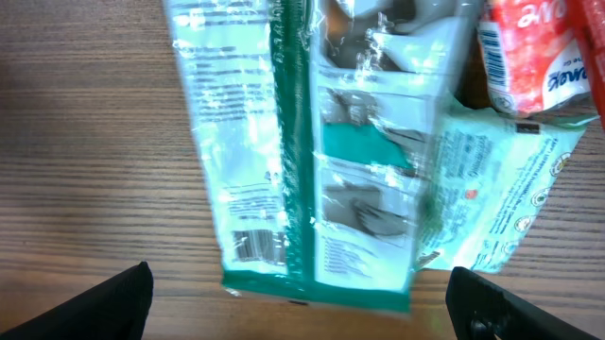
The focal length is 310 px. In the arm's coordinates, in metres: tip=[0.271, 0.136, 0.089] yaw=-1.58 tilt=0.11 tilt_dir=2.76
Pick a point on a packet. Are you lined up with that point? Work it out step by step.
Packet: at (532, 58)
Spot straight below the gripper: (306, 159)
Gap right in the picture ≈ 0.093 m
Gap up in the picture ≈ 0.055 m
Picture right, in the arm's axes = (cos(yaw), sin(yaw)) = (cos(-1.58), sin(-1.58)) = (-0.009, -1.000)
Picture up, in the arm's axes = (-sin(yaw), cos(yaw)) = (1.000, -0.009)
Move = gap right · picture right + gap up · picture up = 0.093 · (-0.009, -1.000) + 0.055 · (1.000, -0.009) = (0.054, -0.093) m
New position = tip + move = (0.271, 0.136) + (0.054, -0.093) = (0.325, 0.043) m
Distance to move = √(0.054² + (-0.093)²) = 0.108 m
Lined up (within 0.02 m)? 0.108 ≥ 0.02, so no
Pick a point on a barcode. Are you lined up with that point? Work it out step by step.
Barcode: at (488, 36)
Spot straight below the gripper: (306, 159)
Gap right in the picture ≈ 0.074 m
Gap up in the picture ≈ 0.062 m
Picture right, in the arm's axes = (cos(yaw), sin(yaw)) = (cos(-1.58), sin(-1.58)) = (-0.009, -1.000)
Picture up, in the arm's axes = (-sin(yaw), cos(yaw)) = (1.000, -0.009)
Move = gap right · picture right + gap up · picture up = 0.074 · (-0.009, -1.000) + 0.062 · (1.000, -0.009) = (0.061, -0.075) m
New position = tip + move = (0.271, 0.136) + (0.061, -0.075) = (0.332, 0.061) m
Distance to move = √(0.061² + (-0.075)²) = 0.097 m
Lined up (within 0.02 m)? 0.097 ≥ 0.02, so no
